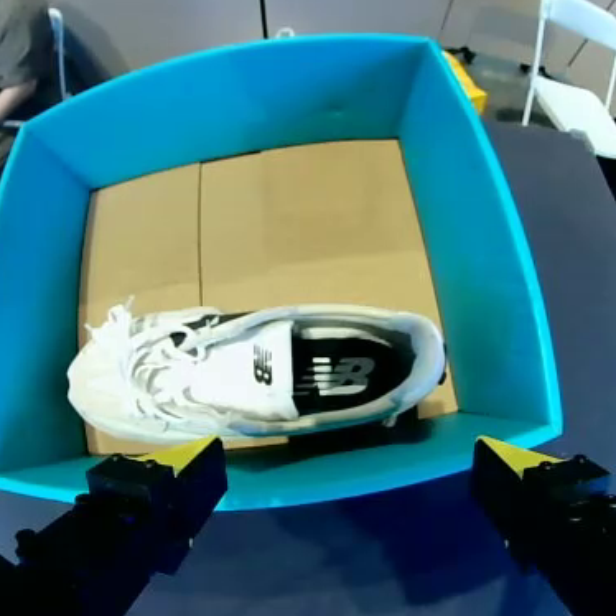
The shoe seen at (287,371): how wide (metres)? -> The real-world width of the shoe seen at (287,371) is close to 0.069 m.
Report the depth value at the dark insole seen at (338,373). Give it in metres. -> The distance between the lens and the dark insole seen at (338,373) is 0.244 m.
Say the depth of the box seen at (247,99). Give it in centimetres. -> The range from the camera to the box seen at (247,99) is 24.8 cm.
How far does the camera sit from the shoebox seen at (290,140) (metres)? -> Looking through the camera, the shoebox seen at (290,140) is about 0.316 m away.
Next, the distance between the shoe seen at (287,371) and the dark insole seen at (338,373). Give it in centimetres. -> From the shoe seen at (287,371) to the dark insole seen at (338,373) it is 7.3 cm.
